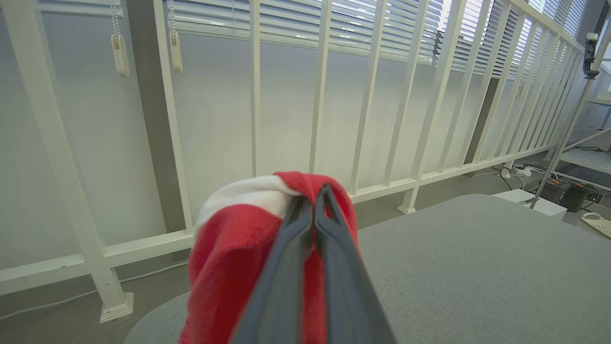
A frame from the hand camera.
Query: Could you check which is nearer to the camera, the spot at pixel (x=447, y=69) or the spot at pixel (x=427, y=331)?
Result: the spot at pixel (x=427, y=331)
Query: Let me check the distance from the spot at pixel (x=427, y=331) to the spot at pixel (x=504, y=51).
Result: 150.0 centimetres
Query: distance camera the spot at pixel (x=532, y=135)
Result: 170.0 centimetres
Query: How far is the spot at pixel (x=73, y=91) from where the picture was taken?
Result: 49.1 centimetres
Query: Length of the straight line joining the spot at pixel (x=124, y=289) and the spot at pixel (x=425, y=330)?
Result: 70.4 centimetres
